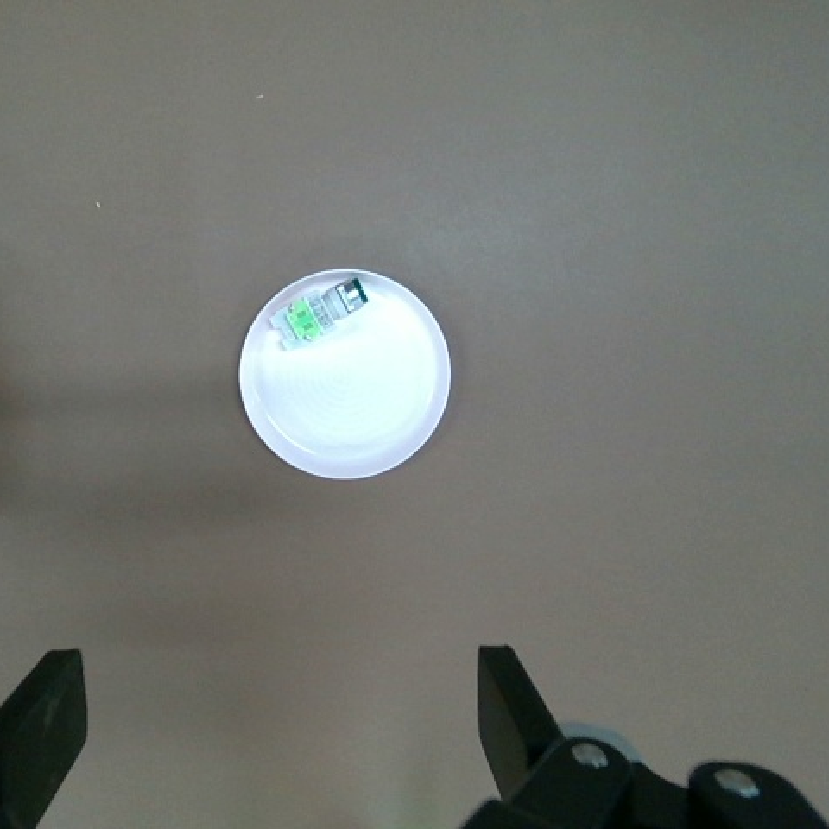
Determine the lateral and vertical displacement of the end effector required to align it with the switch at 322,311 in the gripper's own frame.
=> It's 1.2 centimetres right and 10.1 centimetres up.
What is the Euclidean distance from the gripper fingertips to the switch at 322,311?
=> 43.0 centimetres from the fingertips.
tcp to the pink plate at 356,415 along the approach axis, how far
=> 44.7 centimetres along the approach axis.
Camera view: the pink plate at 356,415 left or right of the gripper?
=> The pink plate at 356,415? right.
